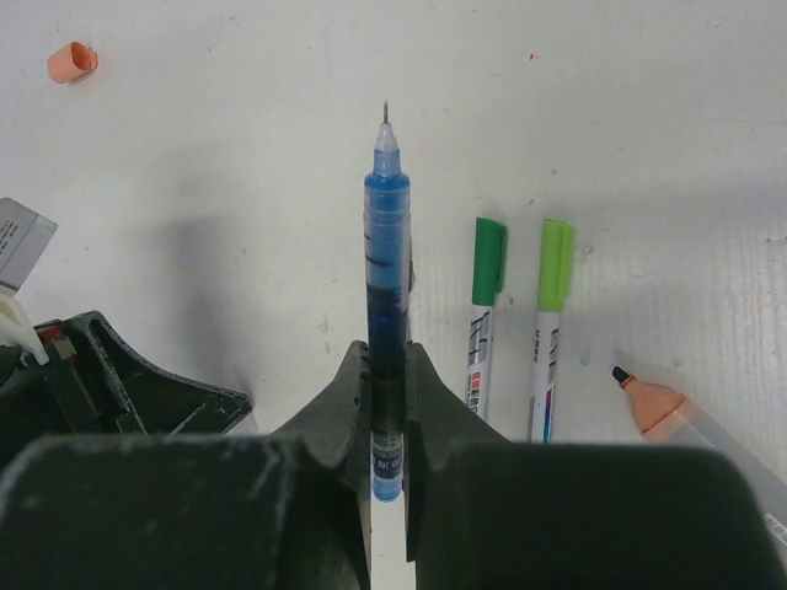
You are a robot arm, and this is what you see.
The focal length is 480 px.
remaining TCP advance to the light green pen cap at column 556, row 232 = 0.07 m
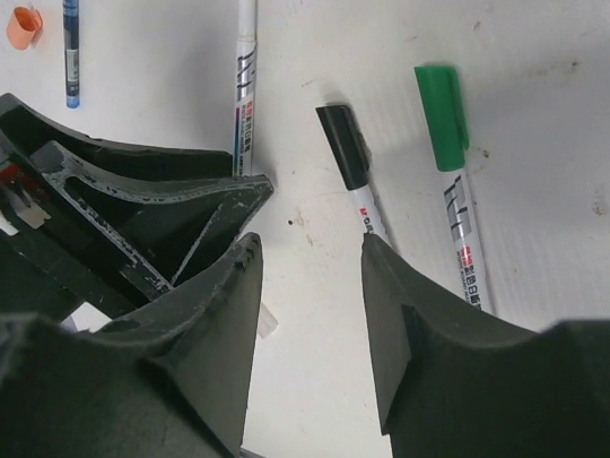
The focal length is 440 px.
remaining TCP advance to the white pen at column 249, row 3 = 0.14 m
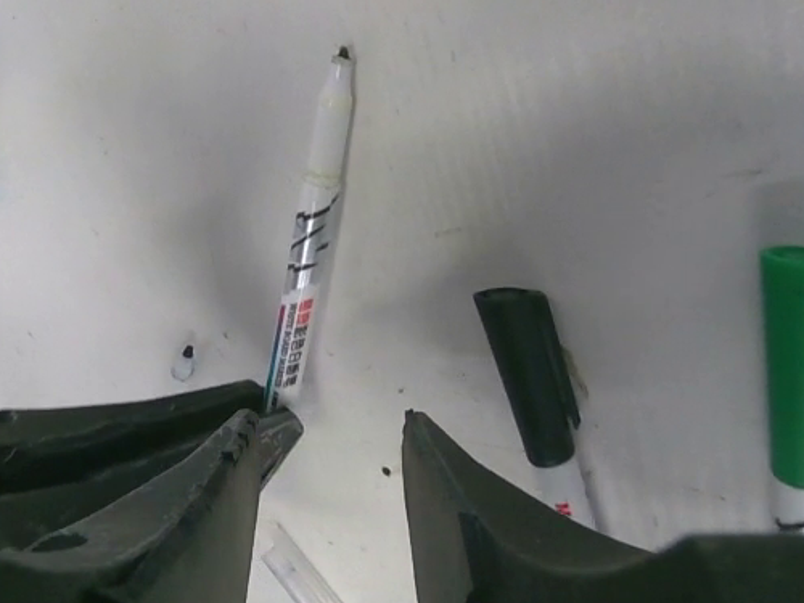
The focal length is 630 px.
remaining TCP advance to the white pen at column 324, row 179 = 0.06 m
